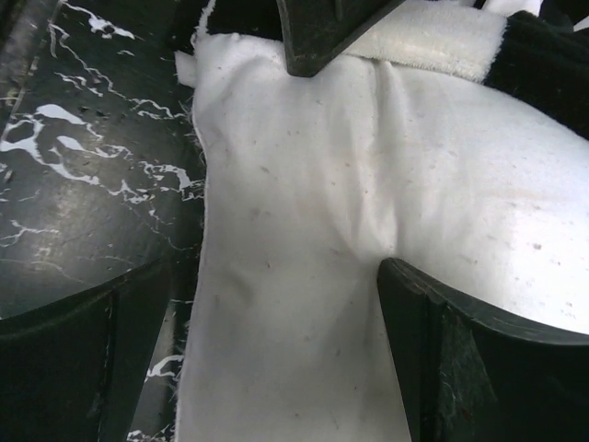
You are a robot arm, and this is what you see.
Say the depth of point [461, 412]. (in mm)
About 83 mm.
Say the depth of the striped hem near [543, 55]. (in mm)
About 149 mm.
Say the depth of point [332, 275]. (in mm)
About 154 mm.
Say the depth of point [323, 273]. (in mm)
About 154 mm.
Say the depth of the pillow near [304, 230]. (in mm)
About 157 mm.
Say the depth of point [498, 161]. (in mm)
About 151 mm.
